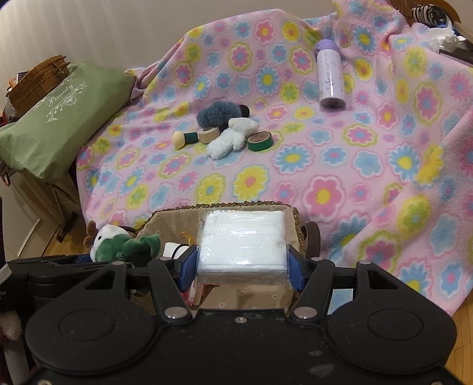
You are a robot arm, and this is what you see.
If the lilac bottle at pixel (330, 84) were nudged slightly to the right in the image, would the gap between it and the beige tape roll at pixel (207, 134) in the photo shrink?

no

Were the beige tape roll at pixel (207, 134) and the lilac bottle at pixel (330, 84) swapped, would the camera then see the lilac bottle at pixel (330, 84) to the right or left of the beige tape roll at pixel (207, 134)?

left

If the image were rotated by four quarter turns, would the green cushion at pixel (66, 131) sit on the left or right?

left

